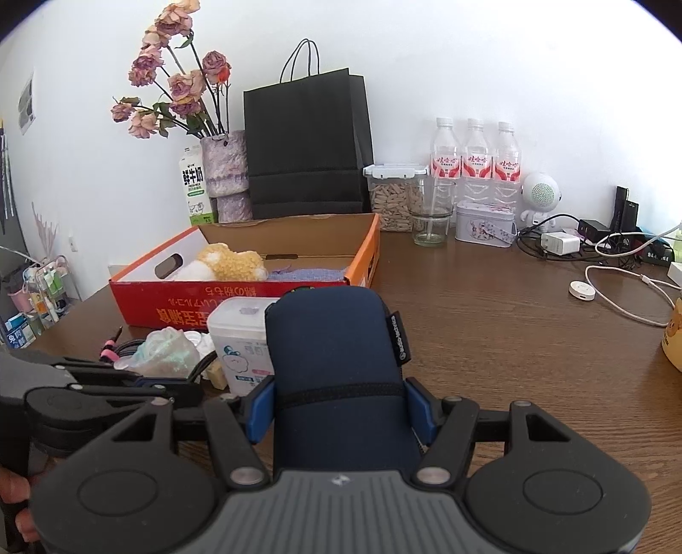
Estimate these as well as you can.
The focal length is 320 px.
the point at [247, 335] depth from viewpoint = 19.9 cm
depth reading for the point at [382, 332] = 14.1 cm
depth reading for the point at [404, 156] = 61.2 cm
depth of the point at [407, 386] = 12.2 cm
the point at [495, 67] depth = 44.2 cm
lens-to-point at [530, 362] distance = 25.6 cm
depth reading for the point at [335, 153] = 54.5 cm
